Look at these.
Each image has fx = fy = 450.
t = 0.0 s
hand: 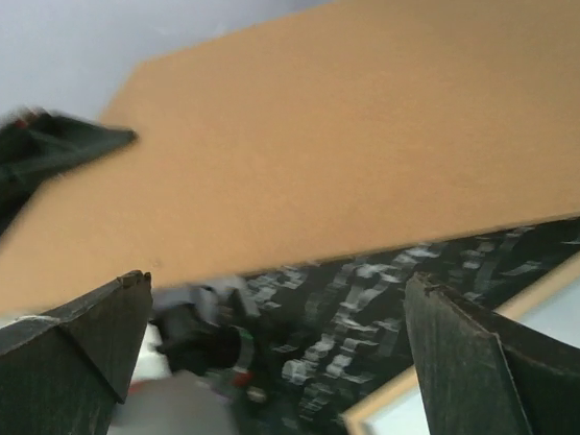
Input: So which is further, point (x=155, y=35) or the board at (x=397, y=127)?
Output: Farther: point (x=155, y=35)
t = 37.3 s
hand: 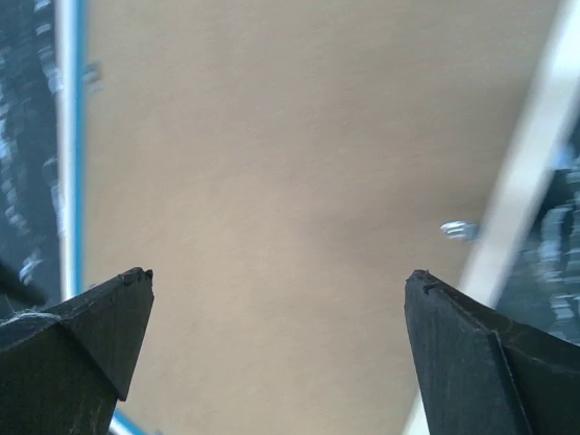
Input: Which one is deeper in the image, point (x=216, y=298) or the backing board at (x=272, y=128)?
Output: Looks like point (x=216, y=298).
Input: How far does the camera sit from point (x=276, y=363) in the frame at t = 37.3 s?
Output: I'd say 12.0 in.
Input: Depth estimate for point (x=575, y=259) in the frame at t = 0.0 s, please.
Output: I'd say 14.3 in.
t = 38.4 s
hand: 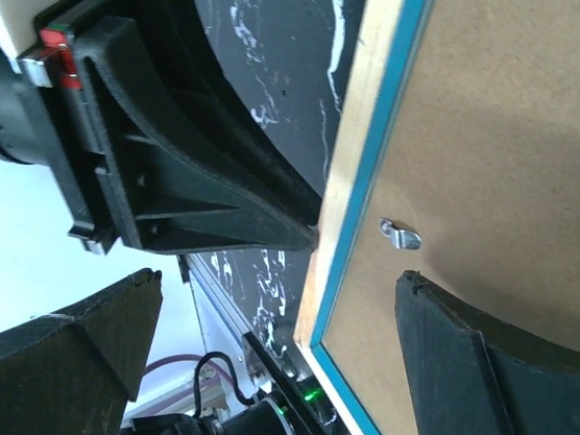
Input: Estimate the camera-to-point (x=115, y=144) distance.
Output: 6.4 in from the camera.
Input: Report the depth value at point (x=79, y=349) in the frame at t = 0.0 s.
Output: 3.9 in or so.
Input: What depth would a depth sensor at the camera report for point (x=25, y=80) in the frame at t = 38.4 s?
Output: Close to 5.6 in.
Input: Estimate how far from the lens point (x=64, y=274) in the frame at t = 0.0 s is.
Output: Around 8.8 in.
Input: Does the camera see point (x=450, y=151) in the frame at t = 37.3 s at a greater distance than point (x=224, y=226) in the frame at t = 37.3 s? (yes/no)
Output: No
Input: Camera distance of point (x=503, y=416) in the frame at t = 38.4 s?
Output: It's about 2.8 in away.
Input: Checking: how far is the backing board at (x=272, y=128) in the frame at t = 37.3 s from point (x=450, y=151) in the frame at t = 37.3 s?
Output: Estimated: 4.0 in.
